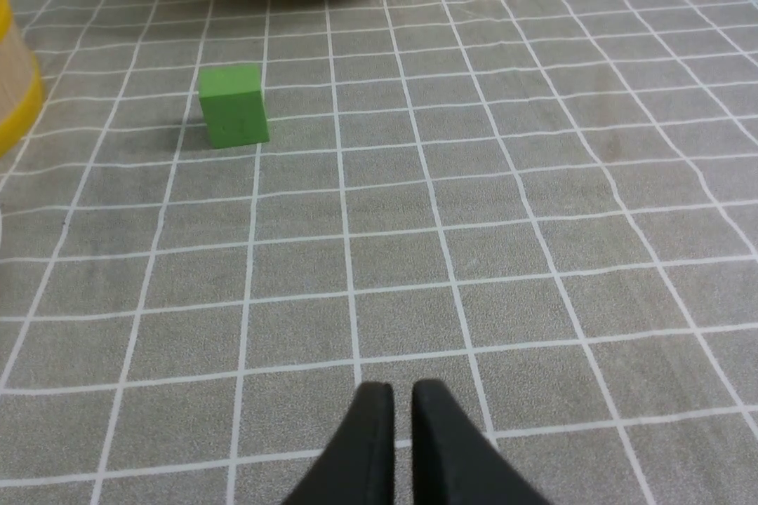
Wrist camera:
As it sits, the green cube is 3.5 centimetres tall.
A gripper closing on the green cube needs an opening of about 3.5 centimetres.
